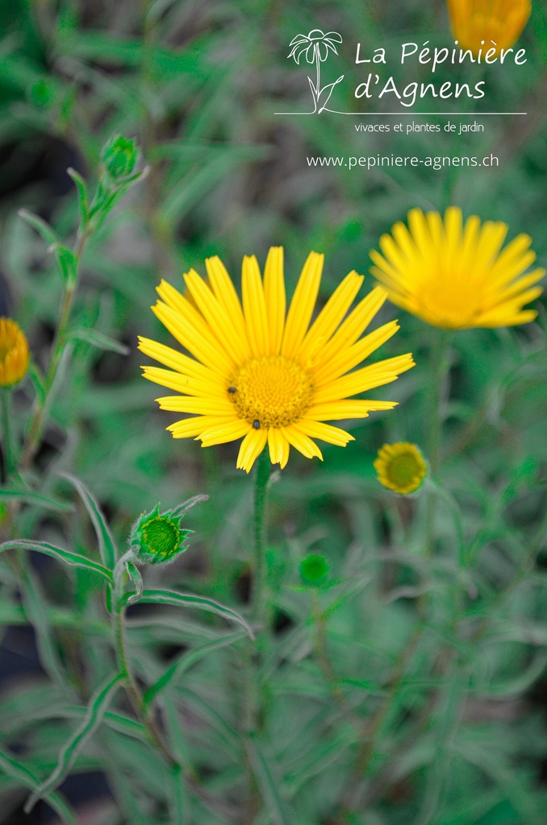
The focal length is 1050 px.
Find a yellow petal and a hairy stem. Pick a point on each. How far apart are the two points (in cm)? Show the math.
Yellow petal: at (275, 298), depth ≈ 20.6 cm
Hairy stem: at (54, 358), depth ≈ 19.8 cm
Offset across the image ≈ 4.4 cm
Depth offset = 20.6 − 19.8 = 0.8 cm
Distance = √(offset across the image² + depth offset²) = √(4.4² + 0.8²) = 4.5 cm
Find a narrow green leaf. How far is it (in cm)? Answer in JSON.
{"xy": [77, 740], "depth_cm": 17.7}
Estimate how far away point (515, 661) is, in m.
0.293
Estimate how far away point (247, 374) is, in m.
0.203
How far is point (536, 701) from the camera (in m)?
0.300
